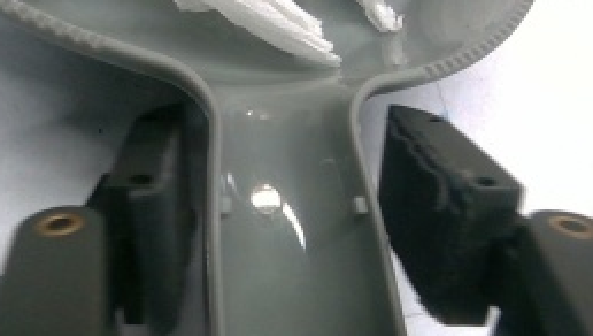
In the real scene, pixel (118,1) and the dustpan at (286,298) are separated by 7 cm, point to point.
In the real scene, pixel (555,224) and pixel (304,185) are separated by 4 cm, point to point.
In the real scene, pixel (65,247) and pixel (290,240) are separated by 4 cm, point to point.
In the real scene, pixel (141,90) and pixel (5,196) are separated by 3 cm, point to point.
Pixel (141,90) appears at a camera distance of 10 cm.
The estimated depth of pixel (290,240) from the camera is 8 cm.
